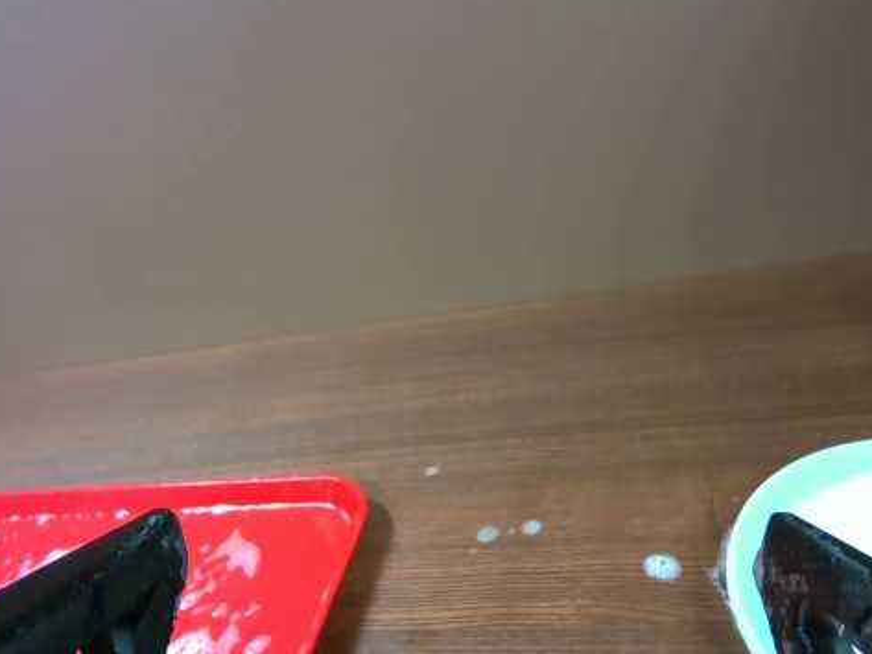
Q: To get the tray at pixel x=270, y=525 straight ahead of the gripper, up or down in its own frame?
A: Move down.
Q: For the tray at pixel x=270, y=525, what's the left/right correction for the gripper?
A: Roughly 13.2 centimetres left.
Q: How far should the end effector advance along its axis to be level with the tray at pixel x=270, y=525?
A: 22.2 centimetres from the fingertips.
